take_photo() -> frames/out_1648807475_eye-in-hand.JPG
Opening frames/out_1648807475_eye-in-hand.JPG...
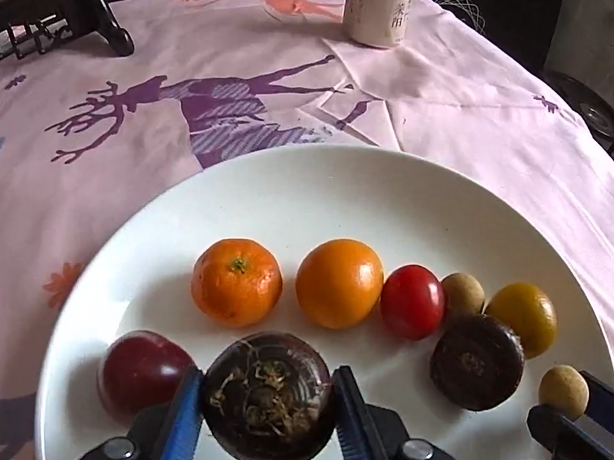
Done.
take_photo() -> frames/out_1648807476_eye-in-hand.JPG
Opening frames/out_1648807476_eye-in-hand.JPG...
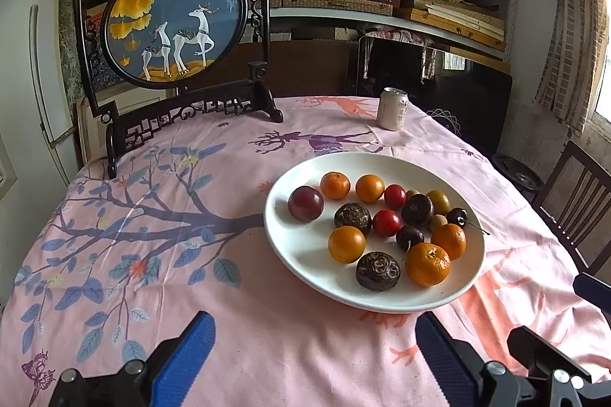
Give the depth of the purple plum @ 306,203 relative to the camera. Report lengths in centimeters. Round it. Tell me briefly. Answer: It's roughly 29 centimeters from the lens.
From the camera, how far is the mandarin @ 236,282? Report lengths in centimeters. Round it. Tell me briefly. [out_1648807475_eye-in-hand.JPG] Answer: About 15 centimeters from the camera.
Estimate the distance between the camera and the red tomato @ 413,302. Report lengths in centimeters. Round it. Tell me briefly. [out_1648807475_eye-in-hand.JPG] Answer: Approximately 16 centimeters.
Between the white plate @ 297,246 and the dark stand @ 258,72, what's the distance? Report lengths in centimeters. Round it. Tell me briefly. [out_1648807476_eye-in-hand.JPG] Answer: Looks like 47 centimeters.
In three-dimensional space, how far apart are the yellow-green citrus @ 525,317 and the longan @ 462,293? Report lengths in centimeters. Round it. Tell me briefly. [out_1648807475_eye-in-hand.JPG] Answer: I'd say 3 centimeters.
